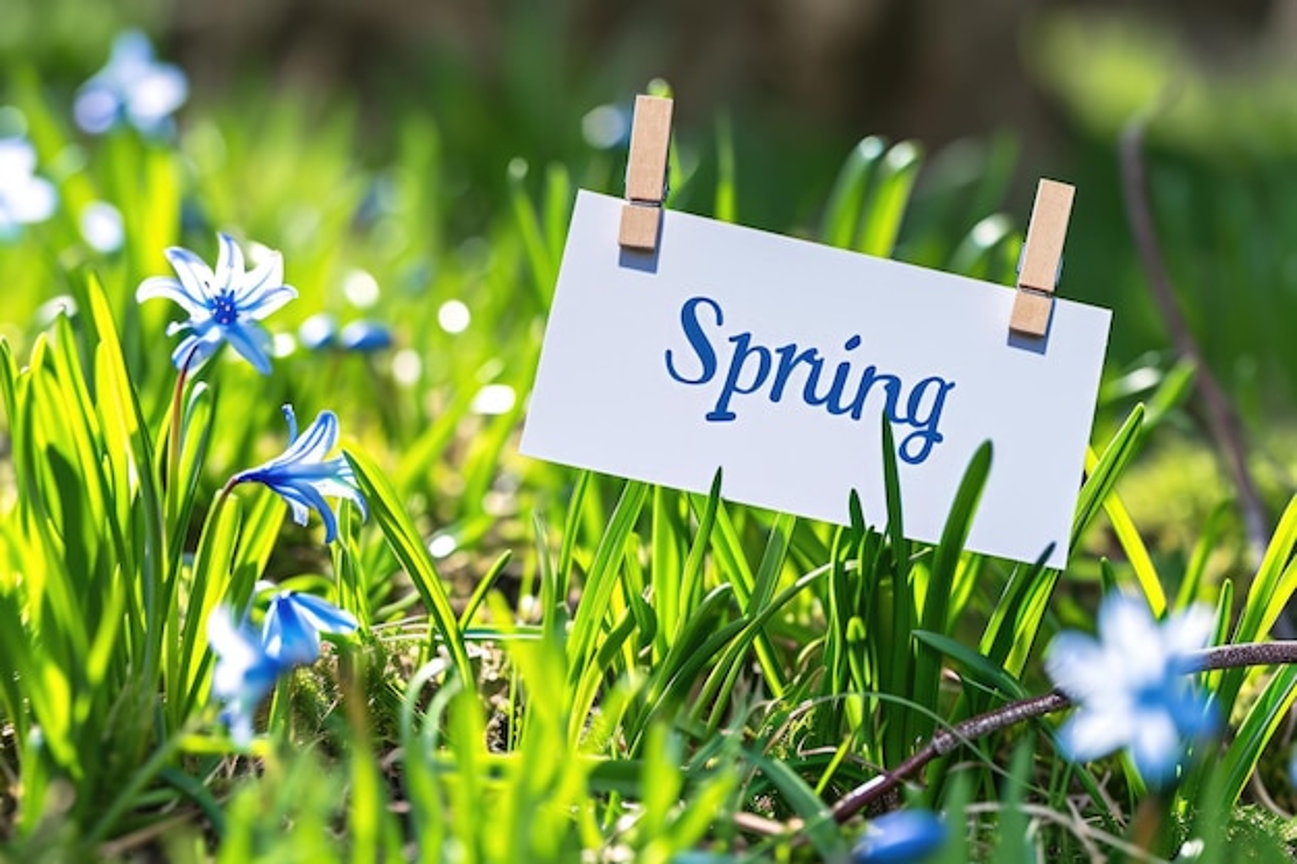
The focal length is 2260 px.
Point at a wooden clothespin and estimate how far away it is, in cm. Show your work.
Location: (1041, 257)
Edges: (1026, 334), (1055, 181)
Apparent span = √((1055 − 1026)² + (334 − 181)²) = 156 px
True span ≈ 2.8 cm
Distance = focal length × true span ÷ apparent span = 2260 × 2.8 ÷ 156 = 40.6 cm
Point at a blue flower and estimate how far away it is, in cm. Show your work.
Location: (1134, 686)
Edges: (1126, 597), (1150, 784)
Apparent span = √((1150 − 1126)² + (784 − 597)²) = 189 px
True span ≈ 2.7 cm
Distance = focal length × true span ÷ apparent span = 2260 × 2.7 ÷ 189 = 32.3 cm
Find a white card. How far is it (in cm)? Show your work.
Location: (813, 378)
Edges: (548, 328), (1086, 436)
Apparent span = √((1086 − 548)² + (436 − 328)²) = 549 px
True span ≈ 9.9 cm
Distance = focal length × true span ÷ apparent span = 2260 × 9.9 ÷ 549 = 40.8 cm
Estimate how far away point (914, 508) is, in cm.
40.5
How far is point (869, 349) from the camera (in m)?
0.409
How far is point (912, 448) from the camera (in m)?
0.407
